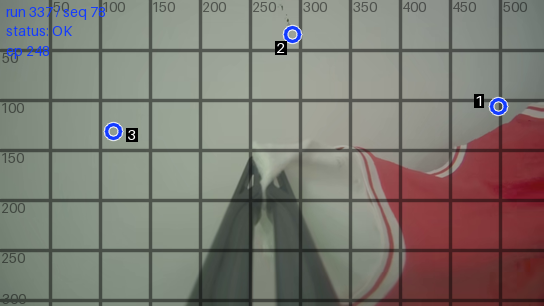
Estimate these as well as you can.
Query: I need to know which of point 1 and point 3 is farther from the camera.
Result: Point 1 is the farther one.
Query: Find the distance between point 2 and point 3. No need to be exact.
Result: Roughly 25cm.
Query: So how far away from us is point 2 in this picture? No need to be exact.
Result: Close to 25cm.
